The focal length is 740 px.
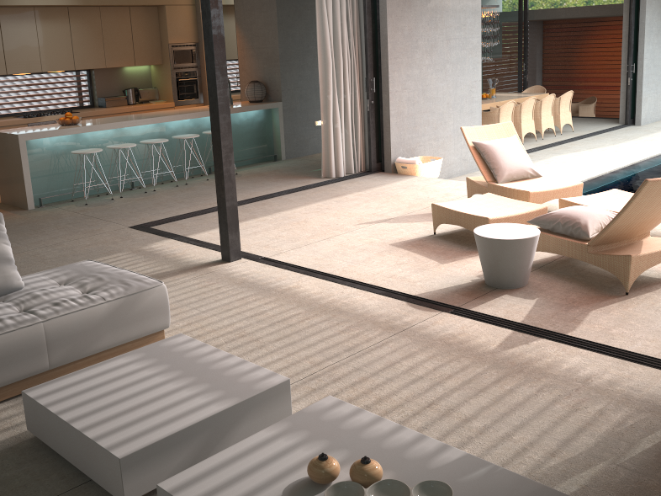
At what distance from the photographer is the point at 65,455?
10.9ft

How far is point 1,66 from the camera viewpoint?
10453 mm

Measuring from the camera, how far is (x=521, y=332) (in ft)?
15.0

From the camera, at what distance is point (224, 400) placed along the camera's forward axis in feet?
11.0

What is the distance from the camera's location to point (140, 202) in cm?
891

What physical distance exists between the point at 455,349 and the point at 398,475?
5.64 ft

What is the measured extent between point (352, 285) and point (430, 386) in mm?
1703

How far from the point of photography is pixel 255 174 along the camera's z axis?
1039 centimetres

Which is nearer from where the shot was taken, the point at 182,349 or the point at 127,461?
the point at 127,461

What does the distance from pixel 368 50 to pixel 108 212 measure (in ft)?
12.9

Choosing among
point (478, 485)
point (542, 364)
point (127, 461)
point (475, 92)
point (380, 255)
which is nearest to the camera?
point (478, 485)

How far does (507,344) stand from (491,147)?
12.6 ft

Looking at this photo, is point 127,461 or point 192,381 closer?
point 127,461

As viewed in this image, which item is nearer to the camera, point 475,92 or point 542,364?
point 542,364

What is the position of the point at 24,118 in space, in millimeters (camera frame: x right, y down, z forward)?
(-4437, -1880, 10665)

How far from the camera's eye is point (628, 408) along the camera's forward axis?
11.9ft

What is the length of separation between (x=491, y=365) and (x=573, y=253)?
67.9 inches

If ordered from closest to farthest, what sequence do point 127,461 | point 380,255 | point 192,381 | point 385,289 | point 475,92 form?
point 127,461, point 192,381, point 385,289, point 380,255, point 475,92

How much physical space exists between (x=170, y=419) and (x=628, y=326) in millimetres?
2909

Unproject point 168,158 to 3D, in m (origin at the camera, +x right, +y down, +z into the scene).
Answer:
(-2.13, -1.17, 9.70)

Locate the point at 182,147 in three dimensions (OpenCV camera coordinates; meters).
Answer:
(-2.03, -1.37, 10.08)

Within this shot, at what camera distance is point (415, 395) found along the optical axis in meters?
3.86

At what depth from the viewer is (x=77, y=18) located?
11.1 meters
